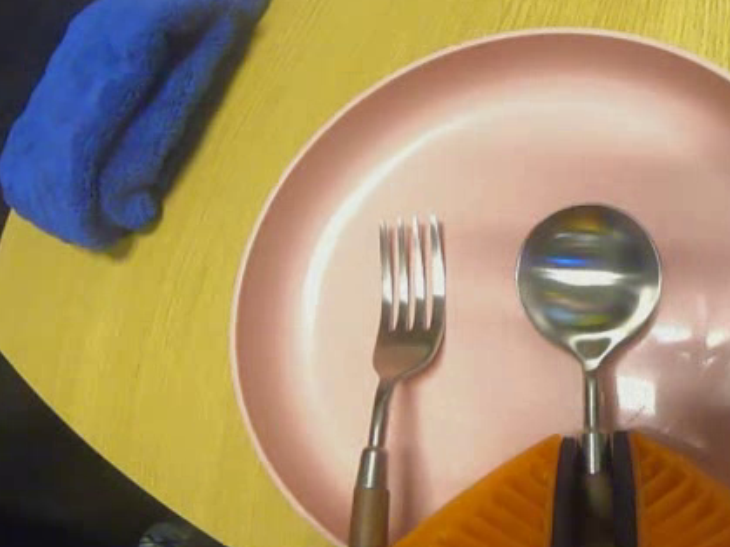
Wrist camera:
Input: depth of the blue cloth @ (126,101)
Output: Looks like 24.0 centimetres.
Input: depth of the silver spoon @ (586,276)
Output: Looks like 14.4 centimetres.
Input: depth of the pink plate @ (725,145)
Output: Looks like 13.3 centimetres.
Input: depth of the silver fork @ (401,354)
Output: Looks like 17.3 centimetres.
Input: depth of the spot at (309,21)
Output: Looks like 26.8 centimetres.
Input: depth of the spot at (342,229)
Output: Looks like 19.9 centimetres.
